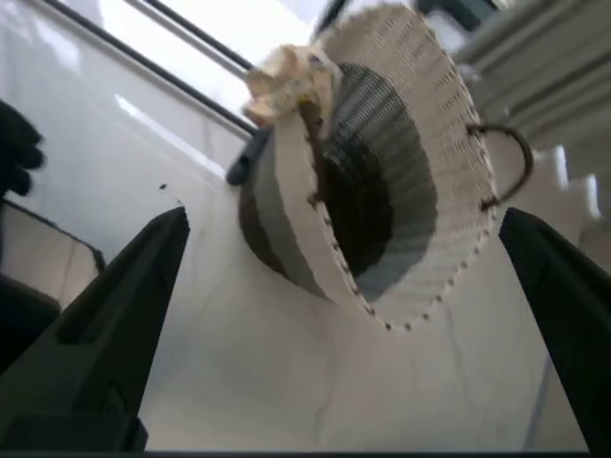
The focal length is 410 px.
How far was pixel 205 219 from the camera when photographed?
96.1cm

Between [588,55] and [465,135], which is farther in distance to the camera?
[588,55]

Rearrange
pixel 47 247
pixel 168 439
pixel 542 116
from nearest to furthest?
pixel 47 247, pixel 168 439, pixel 542 116

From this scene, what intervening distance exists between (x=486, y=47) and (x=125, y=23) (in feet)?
3.03

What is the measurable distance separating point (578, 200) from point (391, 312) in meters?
1.06

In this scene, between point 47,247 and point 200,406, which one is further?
point 200,406

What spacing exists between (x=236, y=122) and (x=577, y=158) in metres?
1.04

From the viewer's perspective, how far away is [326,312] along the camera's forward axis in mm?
1025

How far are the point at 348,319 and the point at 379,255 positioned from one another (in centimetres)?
21.5

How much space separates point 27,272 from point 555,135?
52.35 inches

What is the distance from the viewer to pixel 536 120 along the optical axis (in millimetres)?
1177

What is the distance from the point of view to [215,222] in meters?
0.97

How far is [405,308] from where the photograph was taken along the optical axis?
26.03 inches

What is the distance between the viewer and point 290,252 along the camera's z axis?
74.5 cm

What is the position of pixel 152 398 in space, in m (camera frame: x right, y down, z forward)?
(-0.320, 0.356, 0.859)

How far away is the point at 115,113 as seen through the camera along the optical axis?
0.93 meters

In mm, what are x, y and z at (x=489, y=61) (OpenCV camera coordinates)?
(501, -456, 1108)

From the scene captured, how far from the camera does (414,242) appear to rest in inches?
33.05

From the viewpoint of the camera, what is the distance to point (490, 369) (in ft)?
3.81

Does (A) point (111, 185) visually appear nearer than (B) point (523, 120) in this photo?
Yes

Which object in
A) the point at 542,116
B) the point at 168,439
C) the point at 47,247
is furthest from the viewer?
the point at 542,116

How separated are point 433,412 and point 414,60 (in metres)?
0.88

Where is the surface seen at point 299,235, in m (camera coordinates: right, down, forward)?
(-0.009, 0.012, 0.673)
